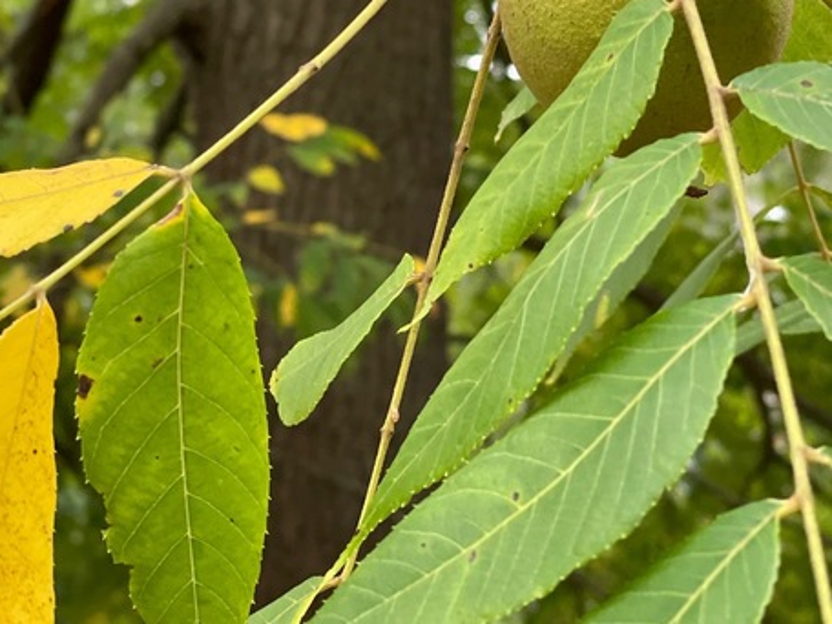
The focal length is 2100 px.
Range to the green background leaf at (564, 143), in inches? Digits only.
15.1
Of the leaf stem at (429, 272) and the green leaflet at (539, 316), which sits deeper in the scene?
leaf stem
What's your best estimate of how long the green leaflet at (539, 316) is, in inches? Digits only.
3.5
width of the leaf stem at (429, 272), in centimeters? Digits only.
0.2
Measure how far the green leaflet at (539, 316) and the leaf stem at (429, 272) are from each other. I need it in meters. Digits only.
0.073
